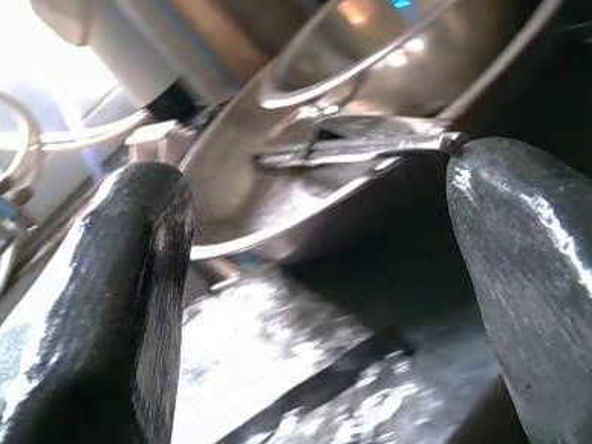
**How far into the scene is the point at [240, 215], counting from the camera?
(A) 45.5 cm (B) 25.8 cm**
B

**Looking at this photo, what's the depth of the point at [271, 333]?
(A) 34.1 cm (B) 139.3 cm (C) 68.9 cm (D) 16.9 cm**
D

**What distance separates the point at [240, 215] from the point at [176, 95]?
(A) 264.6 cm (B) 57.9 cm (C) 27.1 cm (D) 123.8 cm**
C

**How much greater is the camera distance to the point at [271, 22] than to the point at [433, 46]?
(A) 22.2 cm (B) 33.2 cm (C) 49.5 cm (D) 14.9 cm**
A

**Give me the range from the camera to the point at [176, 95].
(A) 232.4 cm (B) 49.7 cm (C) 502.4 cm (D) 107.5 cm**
B

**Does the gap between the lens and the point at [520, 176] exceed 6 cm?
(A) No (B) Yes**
B

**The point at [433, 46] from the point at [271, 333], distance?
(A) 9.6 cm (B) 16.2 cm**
A

